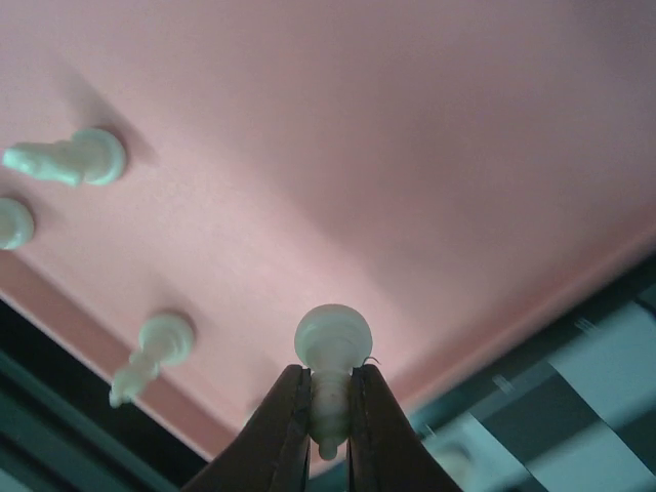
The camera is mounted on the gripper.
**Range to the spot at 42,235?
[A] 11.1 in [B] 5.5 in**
B

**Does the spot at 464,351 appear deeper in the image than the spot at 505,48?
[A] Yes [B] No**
A

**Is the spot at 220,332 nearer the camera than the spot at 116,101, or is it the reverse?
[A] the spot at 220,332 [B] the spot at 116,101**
B

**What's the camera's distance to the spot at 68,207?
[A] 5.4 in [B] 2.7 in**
A

